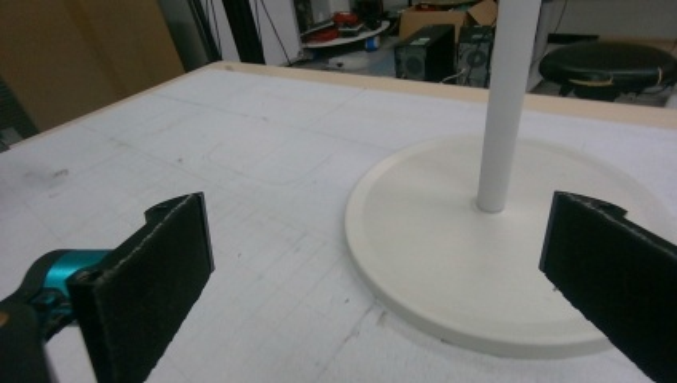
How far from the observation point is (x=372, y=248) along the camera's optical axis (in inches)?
8.76

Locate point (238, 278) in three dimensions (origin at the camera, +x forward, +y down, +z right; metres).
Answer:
(0.236, 0.060, -0.068)

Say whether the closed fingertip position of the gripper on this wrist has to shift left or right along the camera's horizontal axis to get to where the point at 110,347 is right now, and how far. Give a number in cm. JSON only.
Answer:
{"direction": "left", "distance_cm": 4.5}

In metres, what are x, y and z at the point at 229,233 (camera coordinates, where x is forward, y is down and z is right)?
(0.276, 0.034, -0.087)

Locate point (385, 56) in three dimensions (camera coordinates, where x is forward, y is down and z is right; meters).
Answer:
(2.634, -1.021, 0.359)

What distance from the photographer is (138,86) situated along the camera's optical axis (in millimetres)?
1753

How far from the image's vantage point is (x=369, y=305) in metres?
0.203

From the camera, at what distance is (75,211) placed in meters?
0.342

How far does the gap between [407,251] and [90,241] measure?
0.271 meters

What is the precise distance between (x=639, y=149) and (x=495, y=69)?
6.89 inches

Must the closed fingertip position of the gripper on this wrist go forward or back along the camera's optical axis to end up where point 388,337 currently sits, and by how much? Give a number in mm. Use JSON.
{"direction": "forward", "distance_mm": 72}

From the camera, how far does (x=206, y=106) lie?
53.1 cm

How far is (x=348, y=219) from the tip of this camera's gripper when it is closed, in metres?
0.140

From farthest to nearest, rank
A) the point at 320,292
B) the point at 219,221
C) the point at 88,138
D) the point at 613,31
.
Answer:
the point at 613,31, the point at 88,138, the point at 219,221, the point at 320,292

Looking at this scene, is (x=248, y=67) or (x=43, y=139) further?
(x=248, y=67)

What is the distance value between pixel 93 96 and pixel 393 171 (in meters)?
1.852

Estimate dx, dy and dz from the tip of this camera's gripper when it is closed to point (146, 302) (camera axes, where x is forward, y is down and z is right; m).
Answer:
(-0.048, 0.014, -0.045)

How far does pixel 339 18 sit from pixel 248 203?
9.280 feet

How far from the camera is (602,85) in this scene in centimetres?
86.7

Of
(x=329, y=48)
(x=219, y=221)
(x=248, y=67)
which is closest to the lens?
(x=219, y=221)

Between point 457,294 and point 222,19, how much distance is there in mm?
1647

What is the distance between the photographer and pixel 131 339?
0.060 meters

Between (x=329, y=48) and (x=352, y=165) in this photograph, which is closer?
(x=352, y=165)

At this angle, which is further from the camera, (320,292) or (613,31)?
(613,31)

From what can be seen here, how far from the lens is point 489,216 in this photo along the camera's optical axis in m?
0.228

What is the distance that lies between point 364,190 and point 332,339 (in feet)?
0.397

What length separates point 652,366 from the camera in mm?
62
